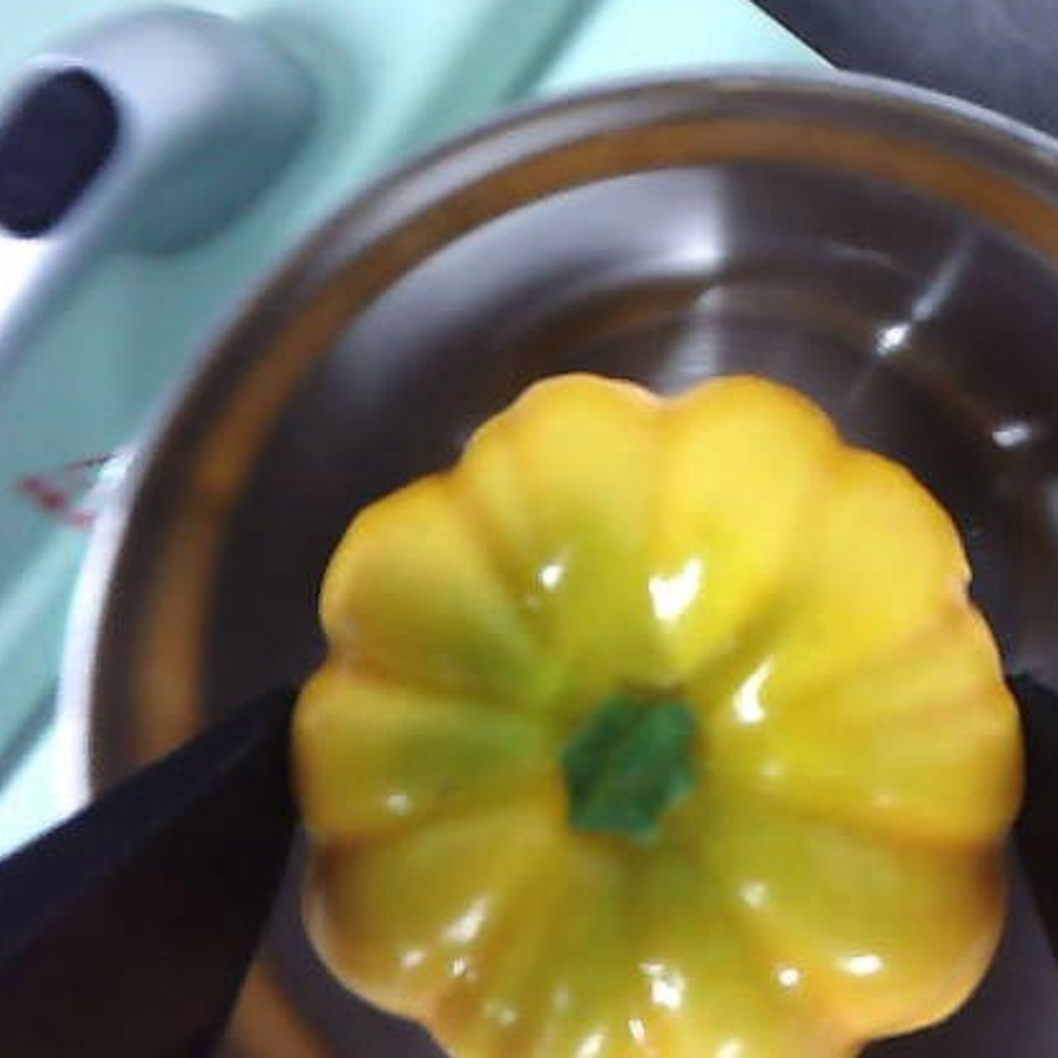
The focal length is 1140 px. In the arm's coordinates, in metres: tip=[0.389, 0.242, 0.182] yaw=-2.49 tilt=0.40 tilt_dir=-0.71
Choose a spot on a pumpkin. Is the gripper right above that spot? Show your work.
Pumpkin: at (660, 859)
Going straight down, the gripper lands at: (657, 722)
Error right in the picture ≈ 0.002 m
Error up in the picture ≈ -0.005 m
Picture right, in the arm's axes = (cos(yaw), sin(yaw)) = (cos(-2.49), sin(-2.49)) = (-0.795, -0.606)
Picture up, in the arm's axes = (-sin(yaw), cos(yaw)) = (0.606, -0.795)
Move = error right * picture right + error up * picture up = 0.002 * (-0.795, -0.606) + (-0.005) * (0.606, -0.795) = (-0.005, 0.003) m
Target = tip + move = (0.389, 0.242) + (-0.005, 0.003) = (0.384, 0.245) m
Length of the move = sqrt((-0.005)^2 + 0.003^2) = 0.006 m
Lined up (within 0.02 m)? 0.006 < 0.02, so yes
